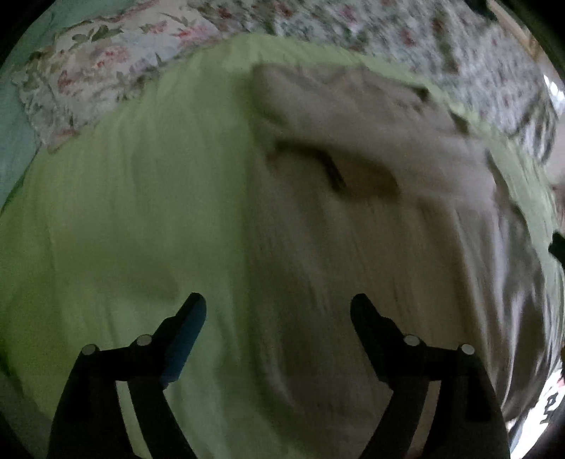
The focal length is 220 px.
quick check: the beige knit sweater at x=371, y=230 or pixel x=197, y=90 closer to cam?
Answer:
Looking at the beige knit sweater at x=371, y=230 and pixel x=197, y=90, what sits nearer the lens is the beige knit sweater at x=371, y=230.
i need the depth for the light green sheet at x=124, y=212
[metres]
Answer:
The light green sheet at x=124, y=212 is at a depth of 0.155 metres.
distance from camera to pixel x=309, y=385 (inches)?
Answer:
In this image, the depth of pixel x=309, y=385 is roughly 4.1 inches.
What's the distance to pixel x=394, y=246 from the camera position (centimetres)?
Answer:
Pixel x=394, y=246 appears at a camera distance of 14.8 centimetres.
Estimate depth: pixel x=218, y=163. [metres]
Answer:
The estimated depth of pixel x=218, y=163 from the camera is 0.182 metres.
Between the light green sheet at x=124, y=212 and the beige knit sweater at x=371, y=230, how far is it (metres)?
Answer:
The vector from the beige knit sweater at x=371, y=230 to the light green sheet at x=124, y=212 has a length of 0.207 metres.
